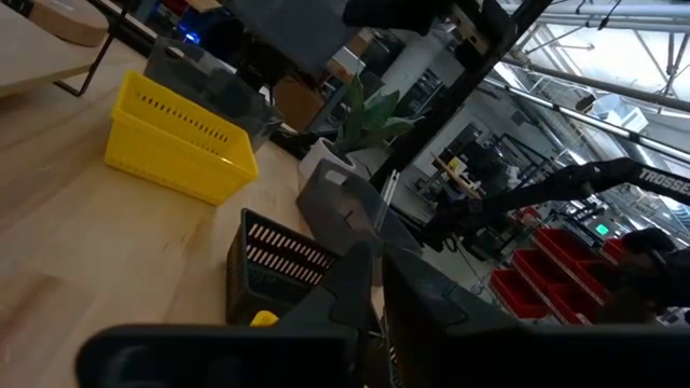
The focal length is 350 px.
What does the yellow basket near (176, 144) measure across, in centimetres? 15.3
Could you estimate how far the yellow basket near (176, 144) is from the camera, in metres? 0.348
